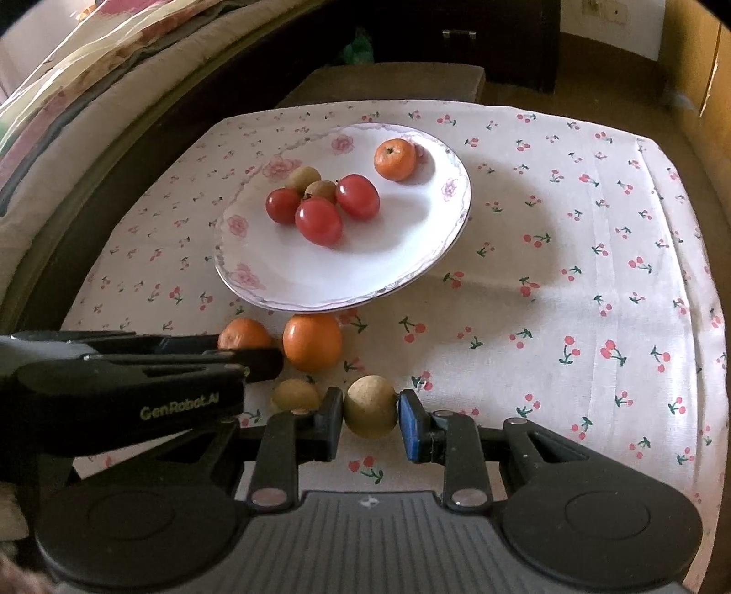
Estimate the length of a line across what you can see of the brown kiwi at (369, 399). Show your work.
Real span ≈ 2.7 cm
Edges: (369, 375), (371, 438)
Apparent span = √((371 − 369)² + (438 − 375)²) = 63 px
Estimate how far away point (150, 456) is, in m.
0.063
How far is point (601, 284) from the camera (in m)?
0.184
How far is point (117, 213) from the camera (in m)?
0.332
